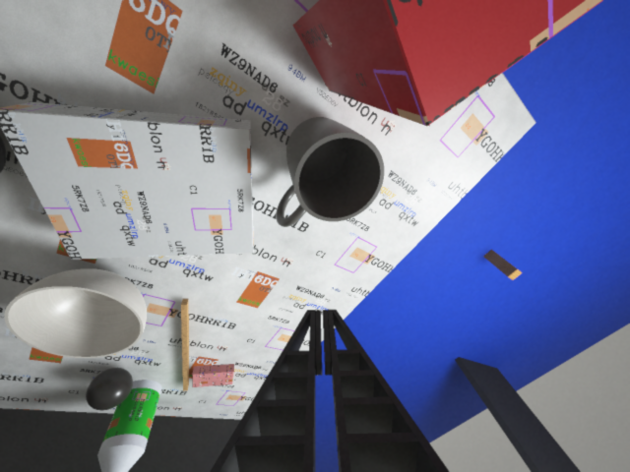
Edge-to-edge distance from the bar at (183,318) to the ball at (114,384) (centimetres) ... 7.8
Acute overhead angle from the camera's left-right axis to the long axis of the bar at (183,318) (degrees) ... 75
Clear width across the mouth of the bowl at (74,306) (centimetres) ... 12.4
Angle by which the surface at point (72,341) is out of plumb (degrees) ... 12
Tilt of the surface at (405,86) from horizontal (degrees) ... 90
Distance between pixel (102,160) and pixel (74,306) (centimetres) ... 24.1
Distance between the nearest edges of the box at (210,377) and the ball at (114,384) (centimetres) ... 9.4
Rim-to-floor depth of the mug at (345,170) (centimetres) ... 9.3
